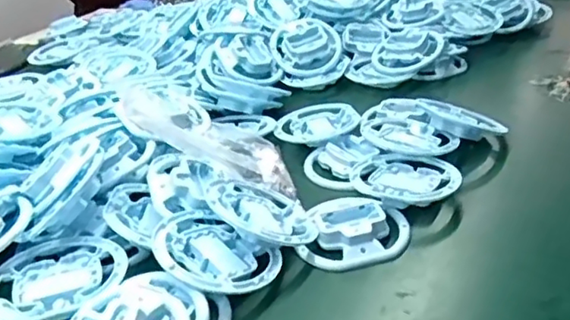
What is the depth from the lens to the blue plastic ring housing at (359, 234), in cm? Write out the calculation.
Edge pixels: (295, 250), (410, 227)
True span across the view ≈ 10.4 cm
Apparent span = √((410 − 295)² + (250 − 227)²) = 117 px
Focal length ≈ 600 px
Depth = focal length × true span / apparent span = 600 × 10.4 / 117 = 53.3 cm
